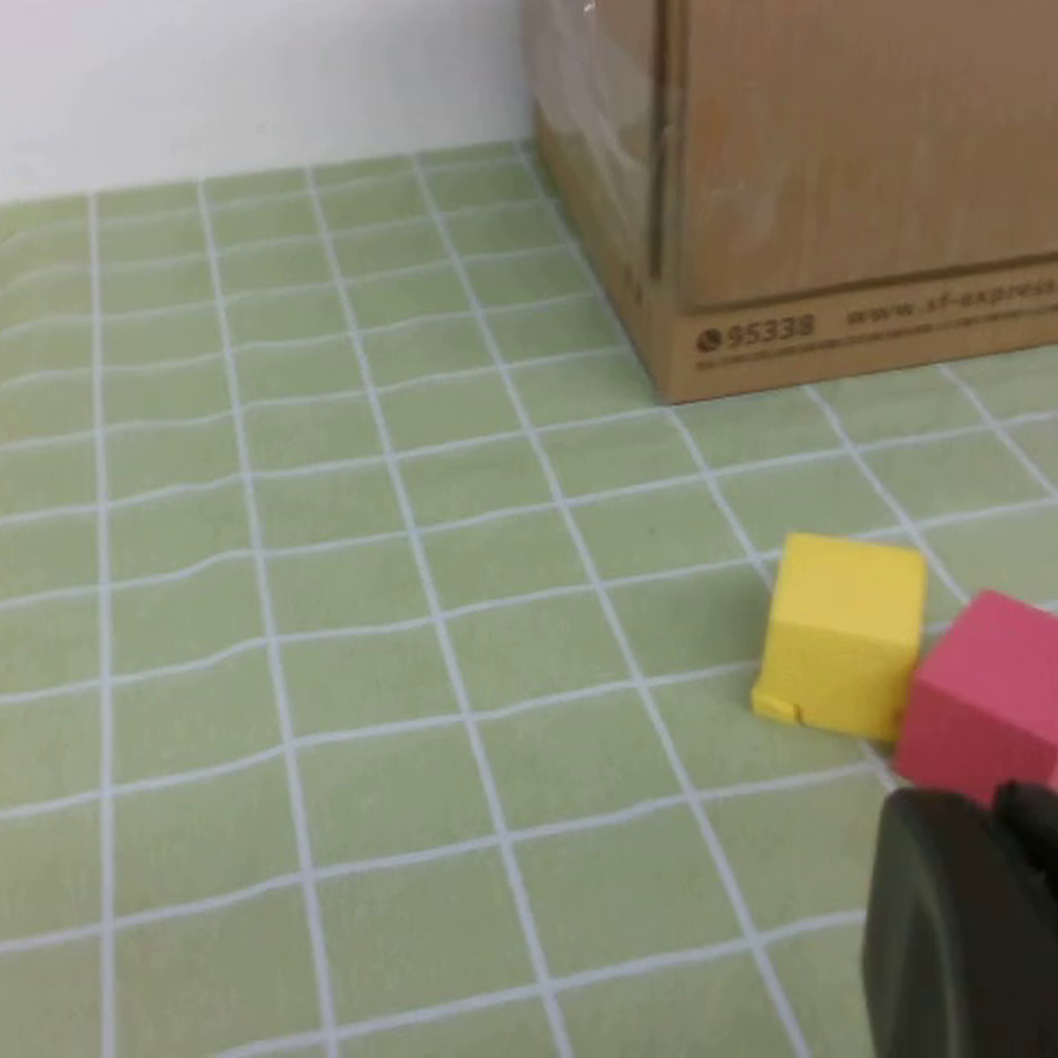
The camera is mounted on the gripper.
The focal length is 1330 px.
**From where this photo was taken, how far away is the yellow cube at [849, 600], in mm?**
343 millimeters.

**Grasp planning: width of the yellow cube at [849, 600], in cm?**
3.6 centimeters.

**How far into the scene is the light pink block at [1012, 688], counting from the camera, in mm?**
315 millimeters.

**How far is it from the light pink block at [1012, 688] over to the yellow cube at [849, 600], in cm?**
4.5 centimeters.

